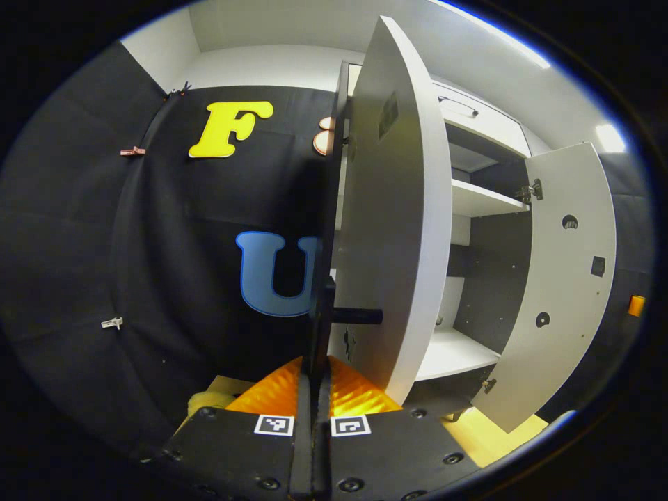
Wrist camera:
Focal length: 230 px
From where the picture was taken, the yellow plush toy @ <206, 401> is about 0.387 m away.
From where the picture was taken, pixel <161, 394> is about 0.558 m away.
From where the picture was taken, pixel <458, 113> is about 0.351 m away.
